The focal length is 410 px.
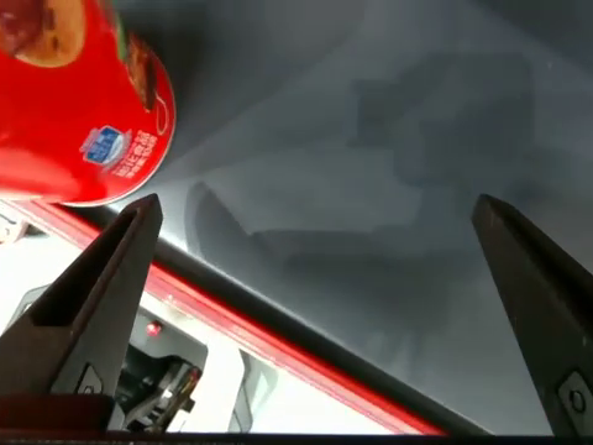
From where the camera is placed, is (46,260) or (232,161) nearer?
(232,161)

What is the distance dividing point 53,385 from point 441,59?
15.8 centimetres

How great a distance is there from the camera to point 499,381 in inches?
6.06

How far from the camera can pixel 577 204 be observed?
0.156 m

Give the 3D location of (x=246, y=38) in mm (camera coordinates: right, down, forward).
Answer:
(-19, -69, 150)

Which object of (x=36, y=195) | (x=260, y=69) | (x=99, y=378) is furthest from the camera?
(x=260, y=69)

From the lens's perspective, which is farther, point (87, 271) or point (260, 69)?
point (260, 69)

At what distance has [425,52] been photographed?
0.506 feet

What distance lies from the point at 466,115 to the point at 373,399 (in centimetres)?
11.6

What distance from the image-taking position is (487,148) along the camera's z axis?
155 mm

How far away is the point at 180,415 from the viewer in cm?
90.0

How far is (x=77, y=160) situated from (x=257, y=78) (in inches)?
2.82

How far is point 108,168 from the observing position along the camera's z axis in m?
0.127

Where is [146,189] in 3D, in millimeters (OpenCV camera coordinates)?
(-60, -13, 157)

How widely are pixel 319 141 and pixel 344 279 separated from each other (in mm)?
53

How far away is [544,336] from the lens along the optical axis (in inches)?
3.59

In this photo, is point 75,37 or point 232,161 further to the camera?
point 232,161

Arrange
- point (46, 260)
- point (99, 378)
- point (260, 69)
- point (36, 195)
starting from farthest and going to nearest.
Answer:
point (46, 260) → point (260, 69) → point (36, 195) → point (99, 378)

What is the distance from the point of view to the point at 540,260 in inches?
3.83

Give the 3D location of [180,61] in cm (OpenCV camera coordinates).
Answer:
(-4.4, -6.1, 15.0)

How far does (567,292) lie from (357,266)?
7.3 centimetres

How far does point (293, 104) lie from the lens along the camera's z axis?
15.1 cm
